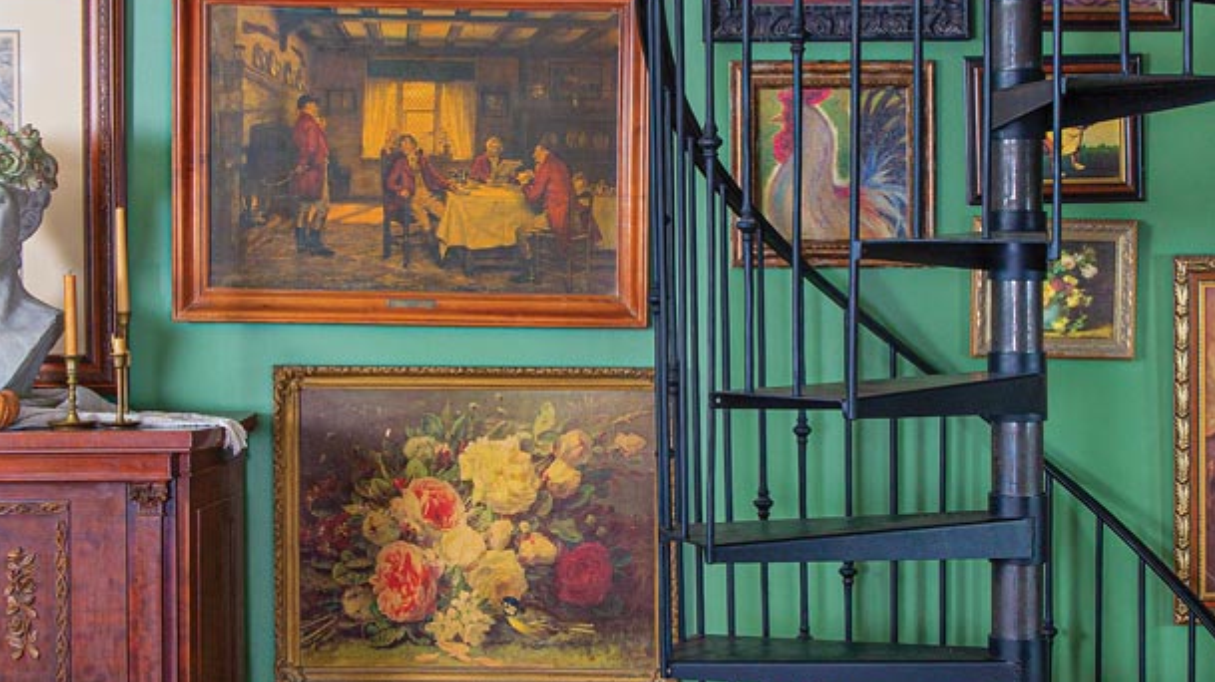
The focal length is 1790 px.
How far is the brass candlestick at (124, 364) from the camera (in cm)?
303.9
